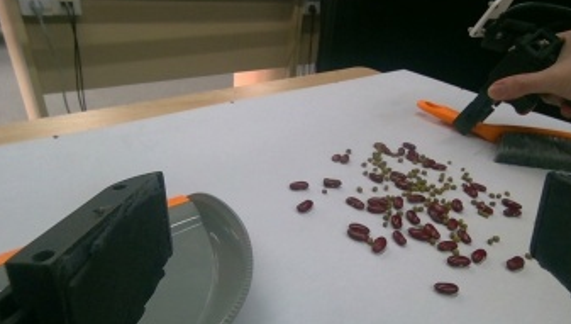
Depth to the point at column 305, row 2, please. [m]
approx. 1.750 m

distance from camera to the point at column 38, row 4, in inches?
approx. 48.7 in

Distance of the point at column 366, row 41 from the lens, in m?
approx. 1.349 m

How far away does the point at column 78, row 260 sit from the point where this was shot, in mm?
approx. 61 mm

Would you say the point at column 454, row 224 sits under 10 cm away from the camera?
nope

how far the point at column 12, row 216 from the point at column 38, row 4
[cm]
approx. 126.2 cm

